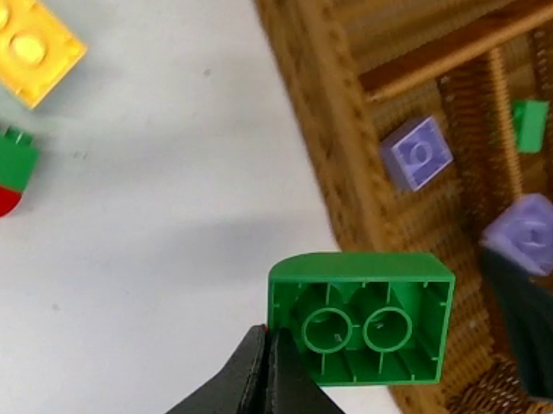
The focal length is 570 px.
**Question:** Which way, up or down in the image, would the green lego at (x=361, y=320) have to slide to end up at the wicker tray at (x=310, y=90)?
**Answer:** up

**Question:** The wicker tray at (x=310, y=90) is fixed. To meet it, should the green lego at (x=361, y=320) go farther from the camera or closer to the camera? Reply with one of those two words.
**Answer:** farther

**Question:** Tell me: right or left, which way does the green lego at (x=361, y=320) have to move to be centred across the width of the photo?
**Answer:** left

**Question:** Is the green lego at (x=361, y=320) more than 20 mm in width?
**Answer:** yes

